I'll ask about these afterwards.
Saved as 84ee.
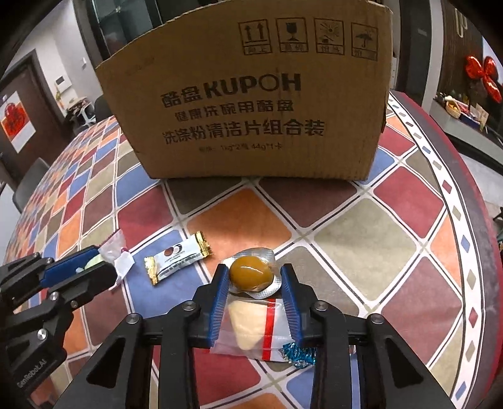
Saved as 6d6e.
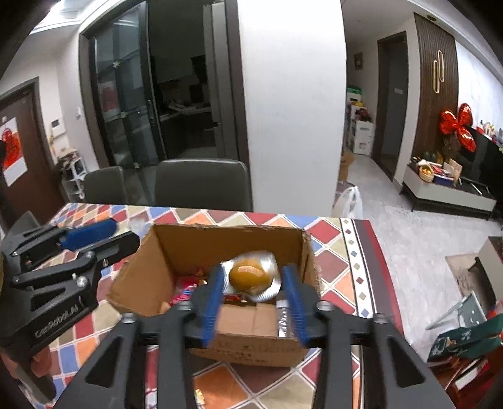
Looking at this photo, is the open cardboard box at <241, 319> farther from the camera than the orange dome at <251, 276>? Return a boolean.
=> true
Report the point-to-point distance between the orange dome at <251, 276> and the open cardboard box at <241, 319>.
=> 21.5 centimeters
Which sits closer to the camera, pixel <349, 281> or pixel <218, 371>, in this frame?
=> pixel <218, 371>
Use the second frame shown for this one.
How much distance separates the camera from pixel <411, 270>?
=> 105.0 centimeters
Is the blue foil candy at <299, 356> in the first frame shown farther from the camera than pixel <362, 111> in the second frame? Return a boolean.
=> false
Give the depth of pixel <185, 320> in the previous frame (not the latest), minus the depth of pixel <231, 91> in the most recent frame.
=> -96.1 centimeters
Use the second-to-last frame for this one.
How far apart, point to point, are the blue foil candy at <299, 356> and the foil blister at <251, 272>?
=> 5.8 centimeters
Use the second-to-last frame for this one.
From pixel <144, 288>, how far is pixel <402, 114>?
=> 43.5 centimeters
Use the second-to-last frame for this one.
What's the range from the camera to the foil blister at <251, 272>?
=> 11.5 centimeters
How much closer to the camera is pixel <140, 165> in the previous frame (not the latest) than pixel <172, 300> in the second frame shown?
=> 6.6 centimeters
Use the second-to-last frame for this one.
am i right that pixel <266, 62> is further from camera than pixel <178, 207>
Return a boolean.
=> false
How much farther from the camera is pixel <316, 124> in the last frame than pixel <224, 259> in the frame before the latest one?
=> 87.0 centimeters
